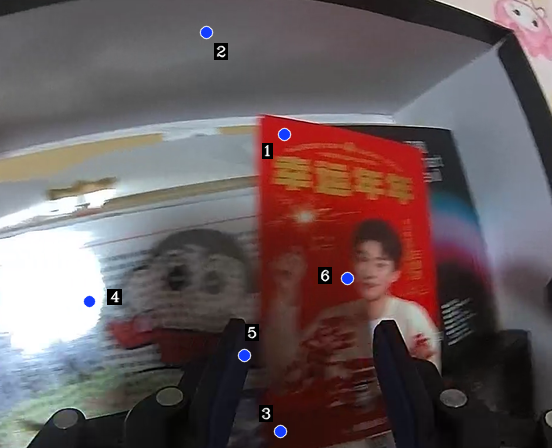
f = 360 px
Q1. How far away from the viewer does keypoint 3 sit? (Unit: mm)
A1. 123 mm

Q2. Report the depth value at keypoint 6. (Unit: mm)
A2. 146 mm

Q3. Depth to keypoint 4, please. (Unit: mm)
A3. 109 mm

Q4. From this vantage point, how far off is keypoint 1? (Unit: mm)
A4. 150 mm

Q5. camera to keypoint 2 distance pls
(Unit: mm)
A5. 113 mm

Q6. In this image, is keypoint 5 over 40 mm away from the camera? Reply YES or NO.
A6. YES

